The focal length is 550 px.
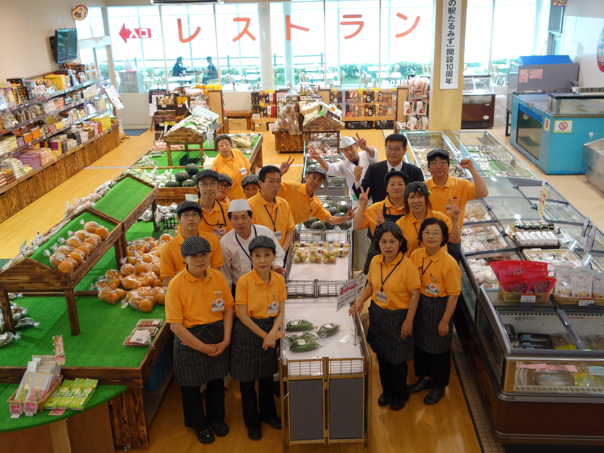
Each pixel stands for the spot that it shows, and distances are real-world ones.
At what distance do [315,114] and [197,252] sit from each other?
28.4 ft

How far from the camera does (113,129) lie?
48.1 feet

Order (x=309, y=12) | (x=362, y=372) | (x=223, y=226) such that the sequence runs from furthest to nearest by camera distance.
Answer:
(x=309, y=12) → (x=223, y=226) → (x=362, y=372)

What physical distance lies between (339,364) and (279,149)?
1022cm

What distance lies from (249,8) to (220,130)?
6325mm

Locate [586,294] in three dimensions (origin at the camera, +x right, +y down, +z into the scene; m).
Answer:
(2.13, 0.51, 4.08)

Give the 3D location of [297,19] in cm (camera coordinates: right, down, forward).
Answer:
(-15, -647, 1706)

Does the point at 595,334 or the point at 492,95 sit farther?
the point at 492,95

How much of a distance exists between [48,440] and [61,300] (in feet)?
5.63

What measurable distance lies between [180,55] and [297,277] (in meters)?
14.7

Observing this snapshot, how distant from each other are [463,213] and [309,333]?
6.62 ft

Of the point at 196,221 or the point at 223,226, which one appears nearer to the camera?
the point at 196,221

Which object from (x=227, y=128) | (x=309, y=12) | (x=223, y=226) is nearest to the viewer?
(x=223, y=226)

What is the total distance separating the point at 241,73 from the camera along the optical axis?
1778 centimetres

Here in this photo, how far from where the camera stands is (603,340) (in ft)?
12.8

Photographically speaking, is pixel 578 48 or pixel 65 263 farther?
pixel 578 48

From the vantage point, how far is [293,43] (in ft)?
57.0

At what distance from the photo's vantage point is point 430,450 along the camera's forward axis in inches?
162

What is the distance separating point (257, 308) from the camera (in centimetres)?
397

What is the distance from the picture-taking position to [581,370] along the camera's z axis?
3.68 m

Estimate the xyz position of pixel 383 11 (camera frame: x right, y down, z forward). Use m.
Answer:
(2.54, -6.65, 16.89)

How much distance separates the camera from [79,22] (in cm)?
1516

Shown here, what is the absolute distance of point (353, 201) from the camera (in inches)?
310
